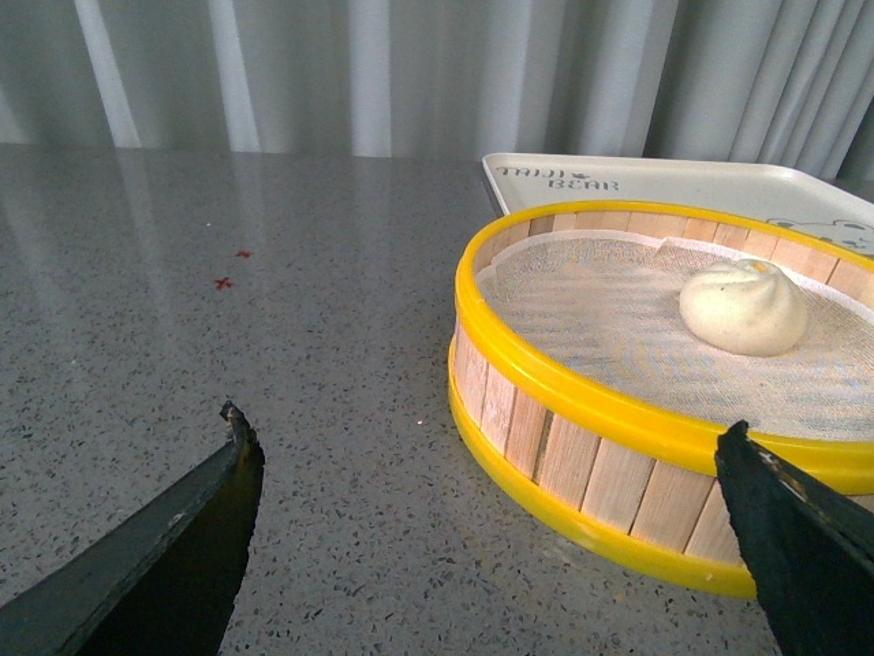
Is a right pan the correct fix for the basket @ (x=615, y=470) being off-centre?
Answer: yes
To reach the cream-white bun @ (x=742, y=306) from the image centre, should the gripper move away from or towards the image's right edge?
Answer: towards
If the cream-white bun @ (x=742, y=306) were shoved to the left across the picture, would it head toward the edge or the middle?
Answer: the middle
